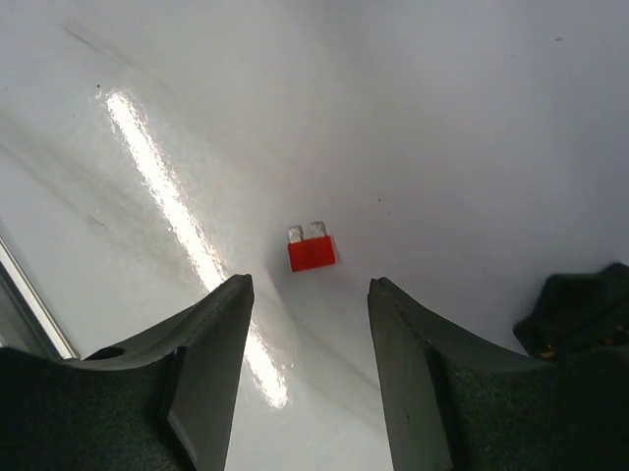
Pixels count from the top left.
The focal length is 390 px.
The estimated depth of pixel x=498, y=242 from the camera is 16 centimetres.
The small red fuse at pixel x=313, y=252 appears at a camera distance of 17 centimetres.
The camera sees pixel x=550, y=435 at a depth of 4 centimetres.
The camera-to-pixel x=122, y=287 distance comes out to 18 centimetres.
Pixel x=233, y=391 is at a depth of 12 centimetres.
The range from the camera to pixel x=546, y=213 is 16 centimetres.
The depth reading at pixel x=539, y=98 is 15 centimetres.
